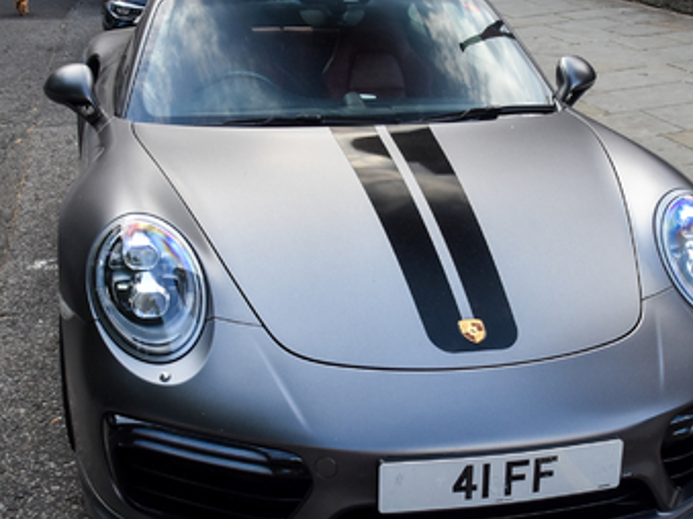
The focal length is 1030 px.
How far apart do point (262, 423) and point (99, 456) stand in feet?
1.47

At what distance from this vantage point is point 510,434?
2148 mm

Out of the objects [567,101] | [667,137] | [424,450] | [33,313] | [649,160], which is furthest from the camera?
[667,137]

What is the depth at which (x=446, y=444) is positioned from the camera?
213 cm

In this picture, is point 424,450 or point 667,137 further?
point 667,137

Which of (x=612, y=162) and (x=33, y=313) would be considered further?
(x=33, y=313)

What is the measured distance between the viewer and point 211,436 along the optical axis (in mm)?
2227

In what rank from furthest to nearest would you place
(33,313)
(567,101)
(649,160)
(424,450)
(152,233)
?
(33,313) > (567,101) > (649,160) > (152,233) > (424,450)

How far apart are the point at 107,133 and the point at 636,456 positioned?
1.89 m

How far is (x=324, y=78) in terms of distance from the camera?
3438 millimetres

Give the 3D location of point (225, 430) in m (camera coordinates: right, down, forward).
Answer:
(-0.26, 0.36, 2.21)

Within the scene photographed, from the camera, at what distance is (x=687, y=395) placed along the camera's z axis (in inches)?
90.3

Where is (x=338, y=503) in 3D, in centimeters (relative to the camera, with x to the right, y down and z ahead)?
(-2, 51, 215)

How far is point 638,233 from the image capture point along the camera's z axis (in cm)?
264

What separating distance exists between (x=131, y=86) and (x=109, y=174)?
23.7 inches

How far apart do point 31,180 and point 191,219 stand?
388 centimetres

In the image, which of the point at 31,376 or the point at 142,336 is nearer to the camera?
the point at 142,336

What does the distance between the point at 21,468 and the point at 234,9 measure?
171cm

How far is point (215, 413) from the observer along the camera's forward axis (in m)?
2.22

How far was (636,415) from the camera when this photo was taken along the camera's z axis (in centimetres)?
222

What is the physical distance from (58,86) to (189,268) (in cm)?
121

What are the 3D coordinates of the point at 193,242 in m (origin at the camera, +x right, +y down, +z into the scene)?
(-0.37, -0.04, 2.52)

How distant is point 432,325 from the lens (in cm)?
234
